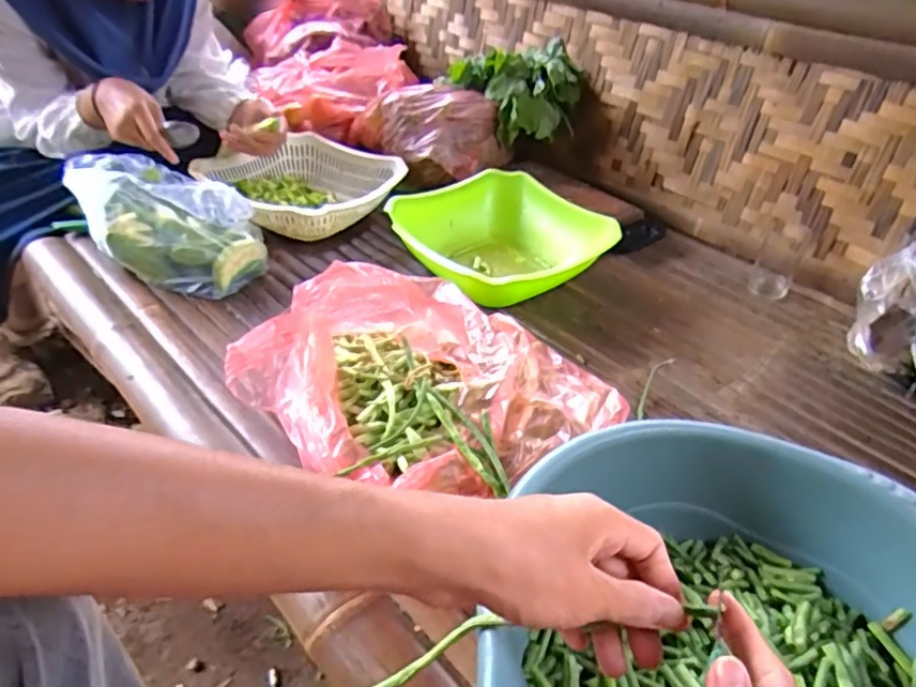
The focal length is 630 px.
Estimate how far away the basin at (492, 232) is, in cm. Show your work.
Edges: (430, 271), (615, 218)
Real size ≈ 28.8 cm
Size in the image = √((615 − 430)² + (271 − 218)²) = 192 px
Distance from the camera = focal length × real size / size in the image = 630 × 28.8 / 192 = 94.5 cm
